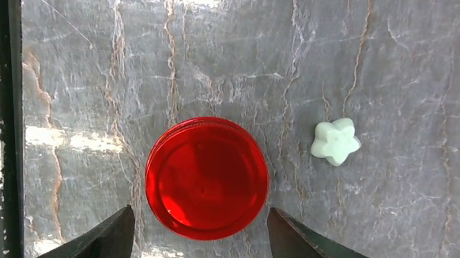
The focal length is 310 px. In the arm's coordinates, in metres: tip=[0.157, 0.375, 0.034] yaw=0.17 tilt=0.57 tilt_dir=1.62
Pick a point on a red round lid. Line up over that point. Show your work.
Red round lid: pixel (205, 167)
Going straight down, the gripper lands at: (200, 212)
Gap right in the picture ≈ 0.002 m
Gap up in the picture ≈ 0.023 m
Picture right, in the arm's axes = (cos(yaw), sin(yaw)) = (cos(0.17), sin(0.17)) = (0.986, 0.169)
Picture up, in the arm's axes = (-sin(yaw), cos(yaw)) = (-0.169, 0.986)
Move = gap right · picture right + gap up · picture up = 0.002 · (0.986, 0.169) + 0.023 · (-0.169, 0.986) = (-0.002, 0.023) m
New position = tip + move = (0.157, 0.375) + (-0.002, 0.023) = (0.155, 0.398) m
Distance to move = √((-0.002)² + 0.023²) = 0.023 m
Lined up to begin with (within 0.02 m)? 0.023 ≥ 0.02, so no
